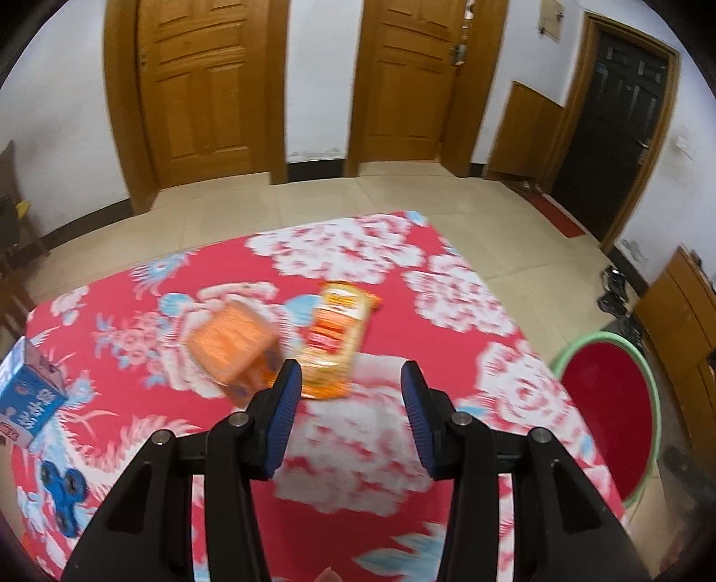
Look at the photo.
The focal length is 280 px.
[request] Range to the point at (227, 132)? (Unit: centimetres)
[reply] Close to 129.9 centimetres.
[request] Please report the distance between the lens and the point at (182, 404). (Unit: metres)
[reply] Around 0.159 metres.
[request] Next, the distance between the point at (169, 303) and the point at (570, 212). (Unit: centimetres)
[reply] Looks like 282.5 centimetres.
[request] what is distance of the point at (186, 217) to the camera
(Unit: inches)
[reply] 48.0 inches or so.
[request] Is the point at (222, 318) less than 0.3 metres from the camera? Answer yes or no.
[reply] yes
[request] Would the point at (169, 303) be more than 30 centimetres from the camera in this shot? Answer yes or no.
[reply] no
